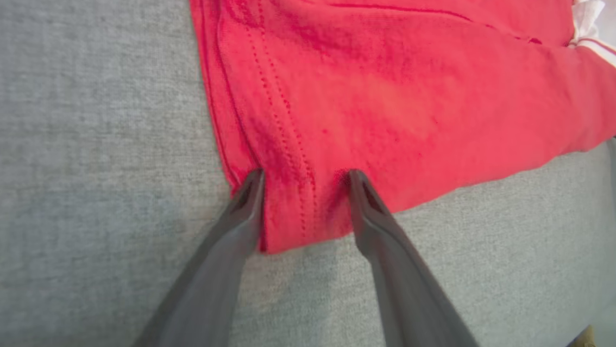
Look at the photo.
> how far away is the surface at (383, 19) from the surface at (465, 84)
About 0.054 m.
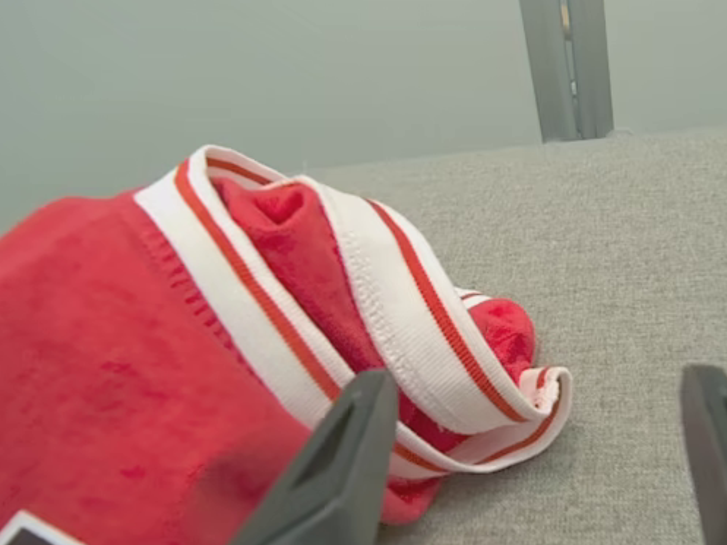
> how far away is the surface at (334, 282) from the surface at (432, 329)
About 0.025 m.
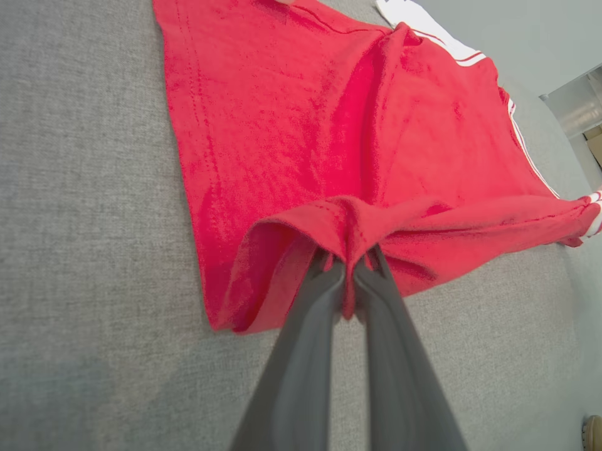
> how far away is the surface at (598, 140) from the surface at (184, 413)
About 3.117 m.
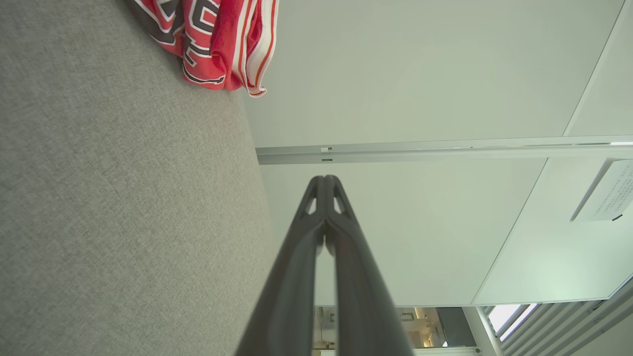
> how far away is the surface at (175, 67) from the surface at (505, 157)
About 0.930 m.
